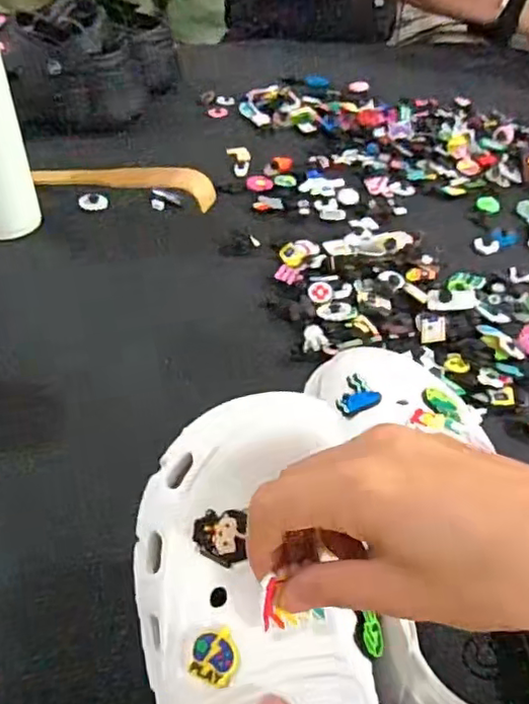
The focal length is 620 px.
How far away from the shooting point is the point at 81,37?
0.728m

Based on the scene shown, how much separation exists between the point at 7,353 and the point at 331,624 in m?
0.383

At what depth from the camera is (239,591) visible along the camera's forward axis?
0.865 feet

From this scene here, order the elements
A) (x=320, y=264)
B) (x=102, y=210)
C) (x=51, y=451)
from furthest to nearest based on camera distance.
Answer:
(x=102, y=210) > (x=320, y=264) > (x=51, y=451)

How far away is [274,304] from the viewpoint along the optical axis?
1.811 feet

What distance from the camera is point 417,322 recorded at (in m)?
0.546

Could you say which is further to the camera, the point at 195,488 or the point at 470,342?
the point at 470,342

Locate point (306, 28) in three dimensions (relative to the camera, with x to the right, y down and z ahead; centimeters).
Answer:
(7.6, -59.4, 122.1)

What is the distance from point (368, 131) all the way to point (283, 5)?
55.9 centimetres

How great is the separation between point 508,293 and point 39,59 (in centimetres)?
56.0

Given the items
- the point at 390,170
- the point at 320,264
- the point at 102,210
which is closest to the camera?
the point at 320,264

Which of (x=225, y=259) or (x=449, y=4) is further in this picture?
(x=449, y=4)

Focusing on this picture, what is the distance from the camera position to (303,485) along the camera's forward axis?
218 millimetres

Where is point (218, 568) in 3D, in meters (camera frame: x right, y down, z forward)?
(-0.021, 0.098, 0.268)

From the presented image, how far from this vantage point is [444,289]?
0.571 meters

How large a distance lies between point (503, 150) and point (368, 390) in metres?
0.539

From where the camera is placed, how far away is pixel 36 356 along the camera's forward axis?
1.738 feet

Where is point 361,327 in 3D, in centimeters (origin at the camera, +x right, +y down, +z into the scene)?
(8.2, -1.9, 53.3)

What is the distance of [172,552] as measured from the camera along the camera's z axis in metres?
0.271

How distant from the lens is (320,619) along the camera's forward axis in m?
0.255

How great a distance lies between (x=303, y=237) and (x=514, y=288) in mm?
206

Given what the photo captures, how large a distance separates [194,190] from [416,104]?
1.498 ft

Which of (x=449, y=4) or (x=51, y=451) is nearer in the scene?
(x=51, y=451)
